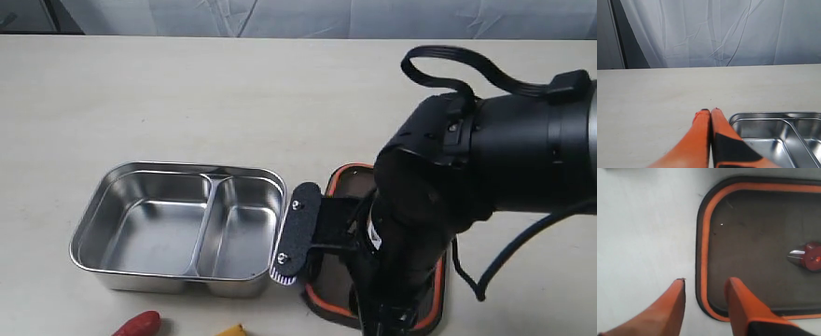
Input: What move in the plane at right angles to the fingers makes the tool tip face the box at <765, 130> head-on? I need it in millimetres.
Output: 115 mm right; 157 mm down
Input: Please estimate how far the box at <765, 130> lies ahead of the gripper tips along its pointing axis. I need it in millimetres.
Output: 194 mm
